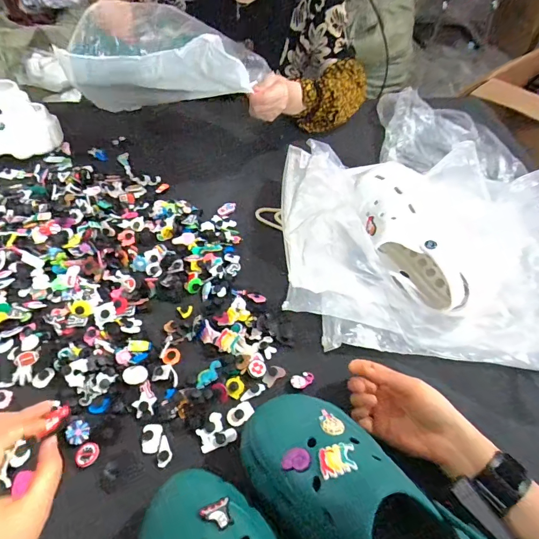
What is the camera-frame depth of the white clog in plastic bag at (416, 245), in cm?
53.7
